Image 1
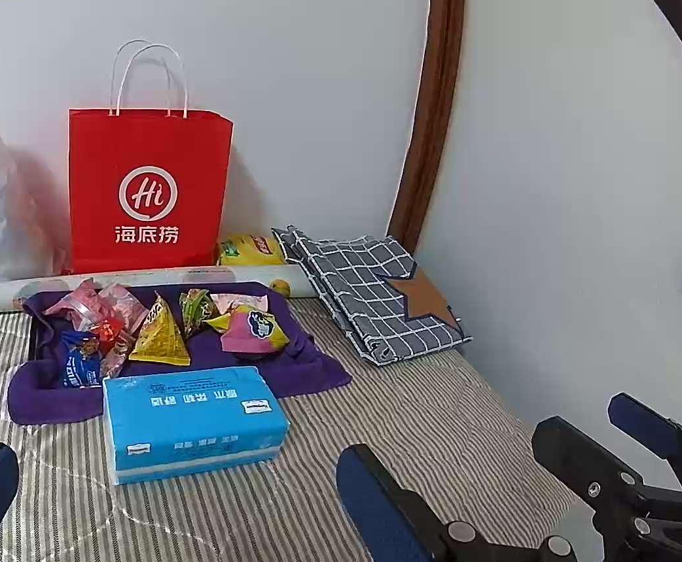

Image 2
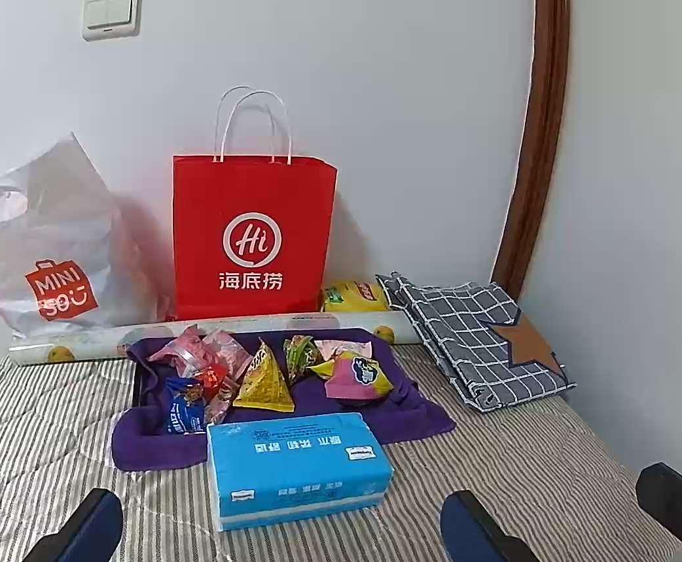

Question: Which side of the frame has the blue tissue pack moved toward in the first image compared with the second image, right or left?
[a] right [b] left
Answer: b

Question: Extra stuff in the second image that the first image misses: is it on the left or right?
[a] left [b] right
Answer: a

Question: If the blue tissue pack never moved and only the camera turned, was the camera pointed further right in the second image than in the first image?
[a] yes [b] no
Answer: b

